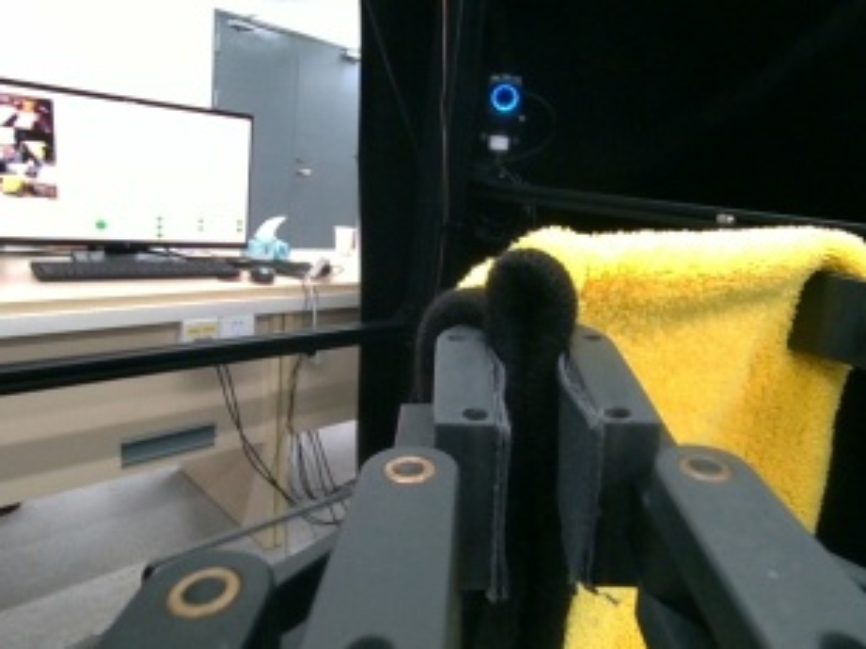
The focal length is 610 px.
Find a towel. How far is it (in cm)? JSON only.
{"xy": [729, 277], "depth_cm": 15.5}
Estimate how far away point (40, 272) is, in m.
1.298
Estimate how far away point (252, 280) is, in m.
1.514
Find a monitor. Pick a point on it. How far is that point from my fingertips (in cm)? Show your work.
Where the fingertips would meet: at (507, 379), depth: about 11.4 cm
Monitor: at (108, 173), depth: about 145.6 cm
Ahead = object depth - fingertip depth = 145.6 - 11.4 = 134.2 cm
Right of the fingertips: about -83.9 cm
Down from the fingertips: about -40.4 cm
Total distance = sqrt(ahead^2 + right^2 + down^2) = sqrt(134.2^2 + (-83.9)^2 + (-40.4)^2) = 163.3 cm
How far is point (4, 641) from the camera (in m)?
1.275
